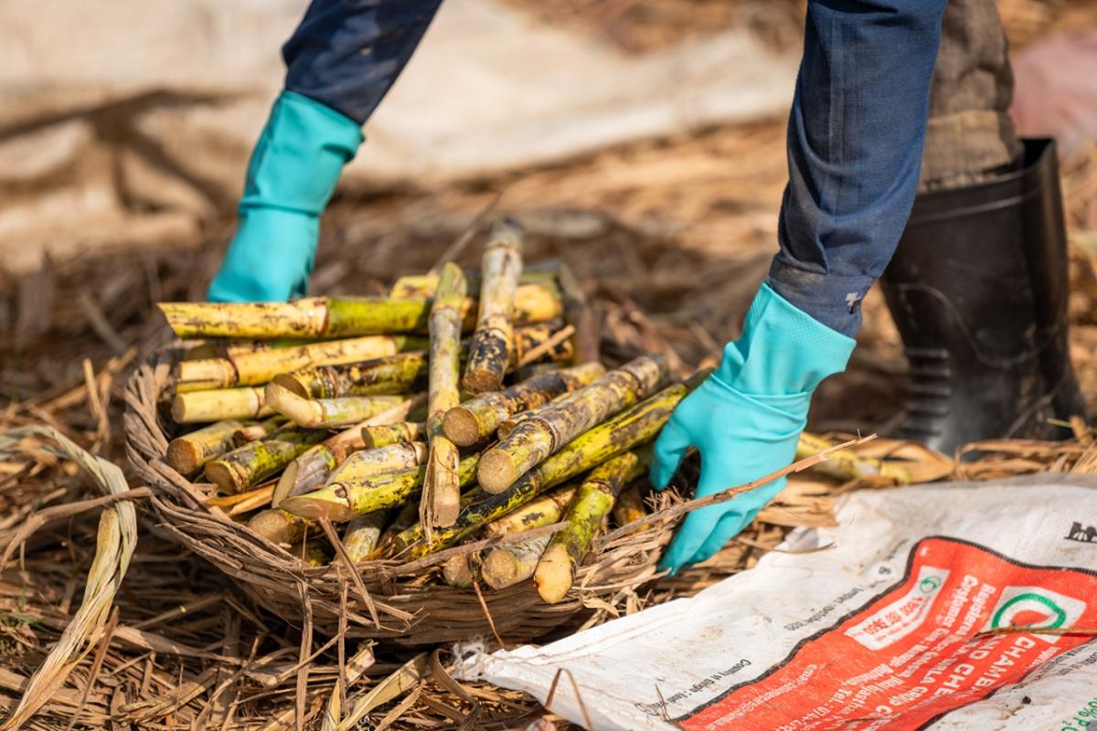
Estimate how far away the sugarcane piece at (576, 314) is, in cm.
262.8
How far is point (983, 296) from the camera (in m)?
2.667
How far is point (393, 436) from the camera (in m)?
2.395
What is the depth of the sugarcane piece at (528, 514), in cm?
237.8
